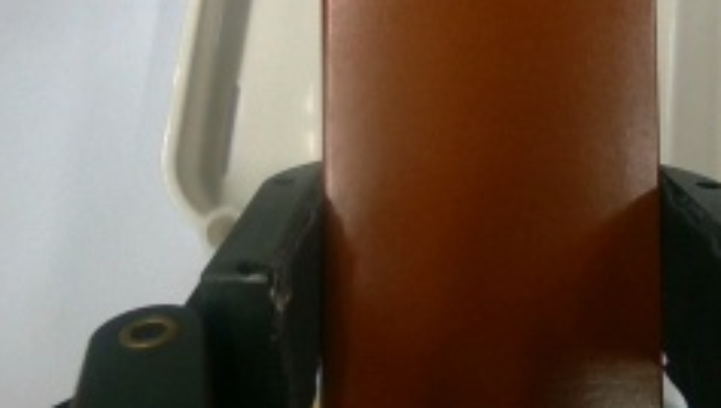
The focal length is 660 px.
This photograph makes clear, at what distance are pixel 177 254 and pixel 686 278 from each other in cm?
21.2

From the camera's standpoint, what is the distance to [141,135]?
0.260 metres

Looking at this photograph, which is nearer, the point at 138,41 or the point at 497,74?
the point at 497,74

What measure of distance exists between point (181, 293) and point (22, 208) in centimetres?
6.5

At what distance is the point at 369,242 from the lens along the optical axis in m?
0.080

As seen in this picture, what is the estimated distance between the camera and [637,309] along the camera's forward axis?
0.257 feet

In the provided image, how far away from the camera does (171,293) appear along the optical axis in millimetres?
257

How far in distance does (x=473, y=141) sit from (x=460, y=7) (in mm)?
17

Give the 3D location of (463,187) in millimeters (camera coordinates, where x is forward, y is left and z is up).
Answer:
(80, -13, 2)

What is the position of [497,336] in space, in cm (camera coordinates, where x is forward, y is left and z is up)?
(7.9, -1.7, -1.6)

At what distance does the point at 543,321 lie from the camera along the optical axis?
79mm

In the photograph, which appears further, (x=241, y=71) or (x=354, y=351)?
(x=241, y=71)

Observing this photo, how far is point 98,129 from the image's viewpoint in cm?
25.9

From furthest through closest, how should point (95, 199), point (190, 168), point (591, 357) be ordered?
point (95, 199) → point (190, 168) → point (591, 357)

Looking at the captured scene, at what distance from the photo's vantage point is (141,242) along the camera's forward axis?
0.845ft

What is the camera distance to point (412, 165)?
0.265 ft

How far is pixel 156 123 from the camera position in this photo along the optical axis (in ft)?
0.856

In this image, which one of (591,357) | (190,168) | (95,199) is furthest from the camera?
(95,199)

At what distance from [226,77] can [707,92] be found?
18.9cm

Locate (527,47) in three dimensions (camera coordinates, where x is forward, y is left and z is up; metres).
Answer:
(0.081, -0.021, 0.020)

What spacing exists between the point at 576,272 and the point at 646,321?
0.034 feet

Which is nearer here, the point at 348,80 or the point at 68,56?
the point at 348,80

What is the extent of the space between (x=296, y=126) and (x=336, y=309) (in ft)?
0.618
